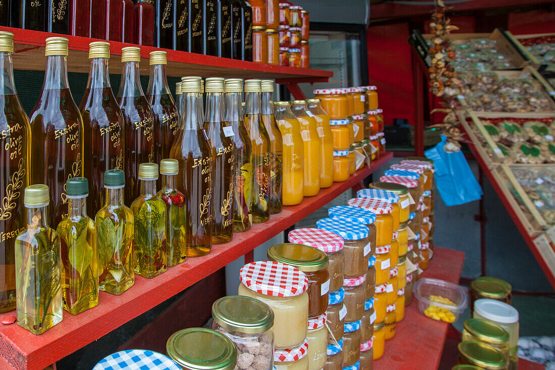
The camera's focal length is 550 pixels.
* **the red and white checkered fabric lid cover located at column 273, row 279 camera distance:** 0.742 m
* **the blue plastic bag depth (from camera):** 2.023 m
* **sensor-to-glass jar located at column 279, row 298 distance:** 0.729 m
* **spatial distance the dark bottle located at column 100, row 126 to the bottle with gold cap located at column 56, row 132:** 0.065 m
